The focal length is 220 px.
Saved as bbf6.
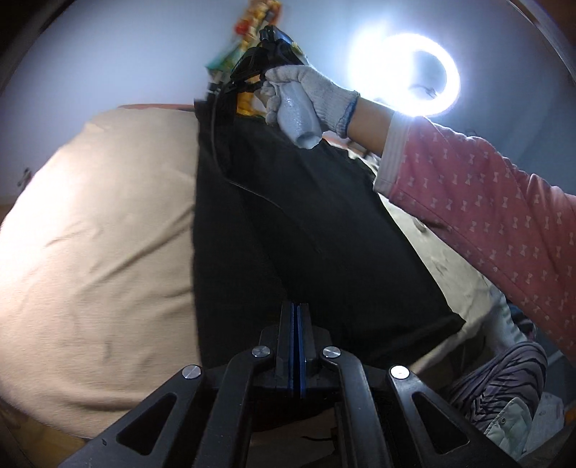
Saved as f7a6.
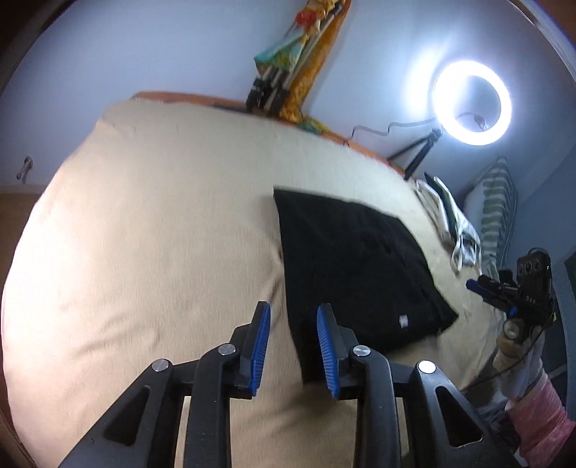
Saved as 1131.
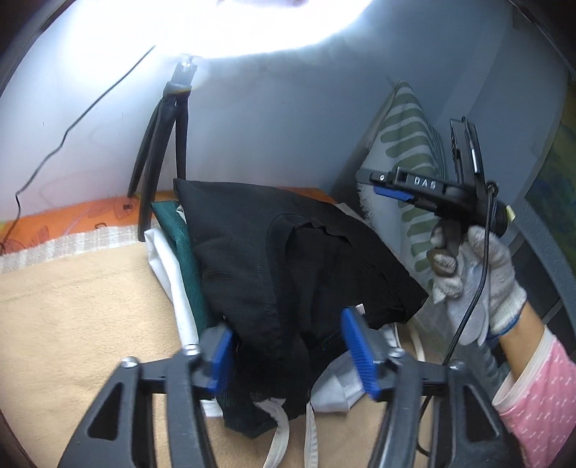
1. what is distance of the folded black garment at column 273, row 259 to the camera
about 14.3 cm
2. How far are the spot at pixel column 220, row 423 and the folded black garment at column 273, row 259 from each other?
about 12.8 cm
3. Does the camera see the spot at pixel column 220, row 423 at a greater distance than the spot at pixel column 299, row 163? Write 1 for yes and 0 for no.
0
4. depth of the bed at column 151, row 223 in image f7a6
about 17.6 cm
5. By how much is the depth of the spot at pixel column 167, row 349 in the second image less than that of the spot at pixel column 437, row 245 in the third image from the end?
22.8 cm
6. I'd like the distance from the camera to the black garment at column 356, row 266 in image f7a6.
about 23.9 cm
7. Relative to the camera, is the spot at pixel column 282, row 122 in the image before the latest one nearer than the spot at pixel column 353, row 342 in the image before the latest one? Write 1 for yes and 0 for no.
0
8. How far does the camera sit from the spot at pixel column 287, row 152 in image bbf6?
about 33.3 cm
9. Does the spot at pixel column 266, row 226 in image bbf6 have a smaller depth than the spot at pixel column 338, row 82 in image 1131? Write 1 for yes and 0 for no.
1
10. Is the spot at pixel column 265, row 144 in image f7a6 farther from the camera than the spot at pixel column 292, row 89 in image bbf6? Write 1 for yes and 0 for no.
1
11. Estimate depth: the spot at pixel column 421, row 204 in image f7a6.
about 50.7 cm
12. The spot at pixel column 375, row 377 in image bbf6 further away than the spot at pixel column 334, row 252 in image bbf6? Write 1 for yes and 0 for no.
0
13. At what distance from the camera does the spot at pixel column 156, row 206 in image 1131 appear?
about 16.8 cm
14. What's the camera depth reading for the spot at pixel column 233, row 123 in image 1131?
about 26.8 cm
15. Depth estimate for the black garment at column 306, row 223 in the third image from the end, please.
about 23.0 cm
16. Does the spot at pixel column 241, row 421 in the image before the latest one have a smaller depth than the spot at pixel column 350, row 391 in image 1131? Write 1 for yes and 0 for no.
1
